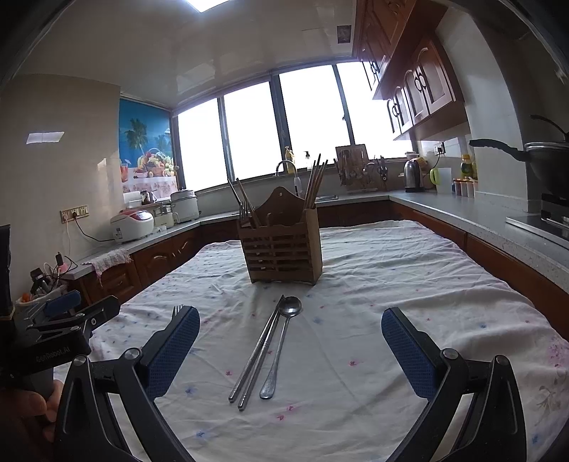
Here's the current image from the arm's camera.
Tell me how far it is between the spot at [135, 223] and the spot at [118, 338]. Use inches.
49.3 in

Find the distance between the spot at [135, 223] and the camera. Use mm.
1229 mm

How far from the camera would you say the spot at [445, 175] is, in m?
1.036 m

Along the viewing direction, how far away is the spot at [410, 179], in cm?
130.2 cm

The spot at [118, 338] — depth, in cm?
27.1 cm

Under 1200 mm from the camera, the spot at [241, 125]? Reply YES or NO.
NO

